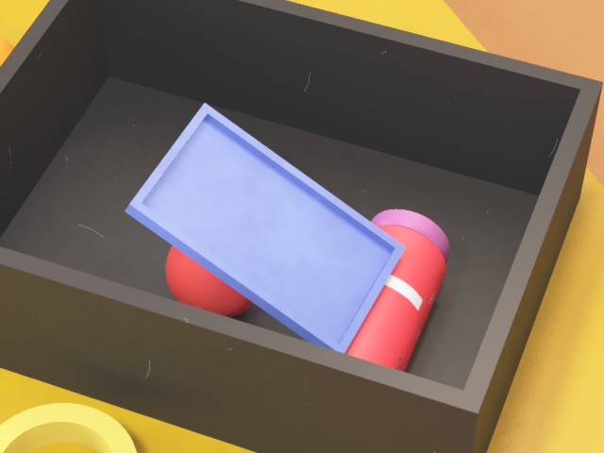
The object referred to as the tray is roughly 0.165 metres long.
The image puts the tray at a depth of 1.046 metres.
